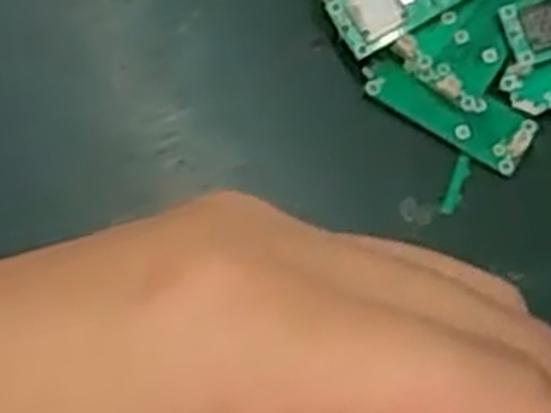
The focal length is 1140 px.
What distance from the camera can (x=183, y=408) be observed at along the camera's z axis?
0.489 ft

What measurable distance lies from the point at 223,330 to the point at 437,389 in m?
0.028

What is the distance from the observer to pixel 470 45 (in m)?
0.327

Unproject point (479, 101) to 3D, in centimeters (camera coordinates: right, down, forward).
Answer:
(5.9, -3.0, 32.6)

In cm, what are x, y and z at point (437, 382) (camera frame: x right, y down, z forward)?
(2.1, 2.2, 14.6)

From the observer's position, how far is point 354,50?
0.324 m

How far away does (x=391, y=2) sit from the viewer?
1.058 feet

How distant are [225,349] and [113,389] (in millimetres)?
17

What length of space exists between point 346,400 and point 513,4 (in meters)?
0.207

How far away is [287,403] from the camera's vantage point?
0.148 meters

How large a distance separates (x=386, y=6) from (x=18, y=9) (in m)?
0.110

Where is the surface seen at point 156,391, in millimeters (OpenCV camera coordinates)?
(-16, 24, 150)

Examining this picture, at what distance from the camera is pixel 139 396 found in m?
0.151

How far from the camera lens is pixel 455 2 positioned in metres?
0.324

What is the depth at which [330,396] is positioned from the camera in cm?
14.7

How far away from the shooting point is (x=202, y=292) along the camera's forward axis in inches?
5.97

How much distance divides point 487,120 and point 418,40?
3.0 cm
